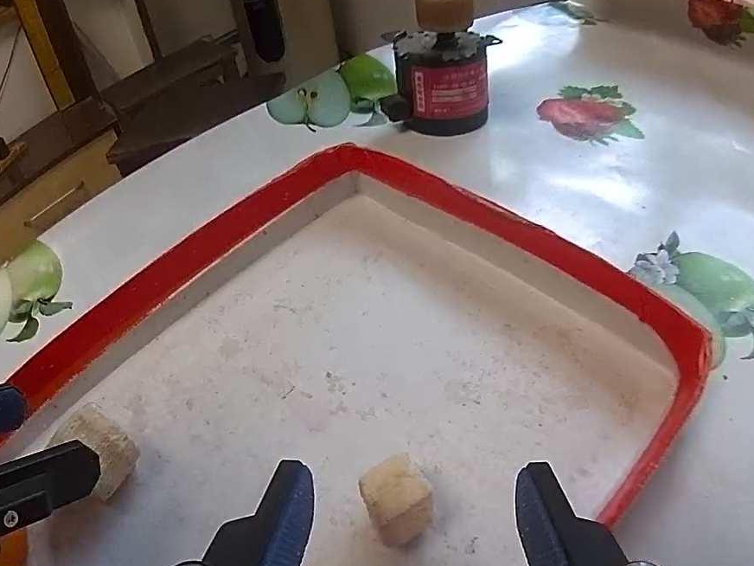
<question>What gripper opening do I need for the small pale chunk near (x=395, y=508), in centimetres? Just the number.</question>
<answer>2.0</answer>
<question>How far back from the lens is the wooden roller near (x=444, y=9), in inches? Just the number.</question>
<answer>10.1</answer>
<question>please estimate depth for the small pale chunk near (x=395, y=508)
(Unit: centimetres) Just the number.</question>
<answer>14.9</answer>
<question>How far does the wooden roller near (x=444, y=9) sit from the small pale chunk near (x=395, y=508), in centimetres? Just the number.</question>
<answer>25.7</answer>
